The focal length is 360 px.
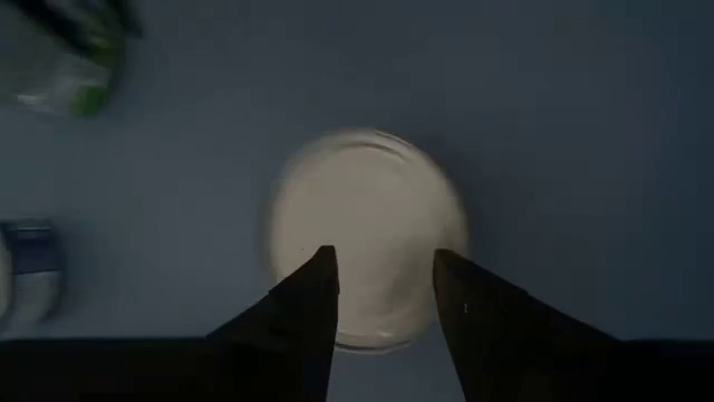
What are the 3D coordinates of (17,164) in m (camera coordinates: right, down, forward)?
(-0.286, -0.033, 0.299)

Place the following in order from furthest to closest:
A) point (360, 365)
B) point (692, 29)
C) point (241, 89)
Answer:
point (241, 89) > point (360, 365) > point (692, 29)

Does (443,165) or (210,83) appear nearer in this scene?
(443,165)

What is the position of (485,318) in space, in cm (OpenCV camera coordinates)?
(2.6, 2.3, 7.3)

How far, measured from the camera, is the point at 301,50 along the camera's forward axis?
19.0 centimetres

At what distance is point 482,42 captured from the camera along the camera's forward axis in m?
0.154

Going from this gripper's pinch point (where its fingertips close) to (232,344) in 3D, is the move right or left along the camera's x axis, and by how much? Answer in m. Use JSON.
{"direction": "left", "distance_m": 0.023}

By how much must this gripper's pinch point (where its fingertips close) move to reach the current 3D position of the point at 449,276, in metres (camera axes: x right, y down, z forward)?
(0.012, -0.001, -0.019)

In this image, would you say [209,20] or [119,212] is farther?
[119,212]

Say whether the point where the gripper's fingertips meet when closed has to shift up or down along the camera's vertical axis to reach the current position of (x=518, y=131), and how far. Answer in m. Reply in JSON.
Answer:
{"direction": "up", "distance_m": 0.049}

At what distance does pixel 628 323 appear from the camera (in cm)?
13.1

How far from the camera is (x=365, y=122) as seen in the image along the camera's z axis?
0.574ft

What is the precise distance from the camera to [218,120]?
21.2 cm

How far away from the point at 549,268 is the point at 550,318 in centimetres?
8.7

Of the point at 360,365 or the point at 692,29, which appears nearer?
the point at 692,29

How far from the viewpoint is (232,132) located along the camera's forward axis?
0.681 ft

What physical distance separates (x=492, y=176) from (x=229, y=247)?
14.6 centimetres

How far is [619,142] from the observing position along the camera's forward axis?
13.4 centimetres

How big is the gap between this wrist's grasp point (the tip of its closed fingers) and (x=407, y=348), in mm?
73

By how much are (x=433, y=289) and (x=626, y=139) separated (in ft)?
0.306

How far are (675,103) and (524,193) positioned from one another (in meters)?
0.059

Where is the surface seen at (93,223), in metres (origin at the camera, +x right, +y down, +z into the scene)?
(-0.191, 0.014, 0.257)

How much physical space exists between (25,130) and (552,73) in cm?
38.4

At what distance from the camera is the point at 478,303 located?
0.250ft

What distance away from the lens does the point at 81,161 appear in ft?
0.865

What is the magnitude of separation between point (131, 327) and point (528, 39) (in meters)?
0.282

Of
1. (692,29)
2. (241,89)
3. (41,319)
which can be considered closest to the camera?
(692,29)
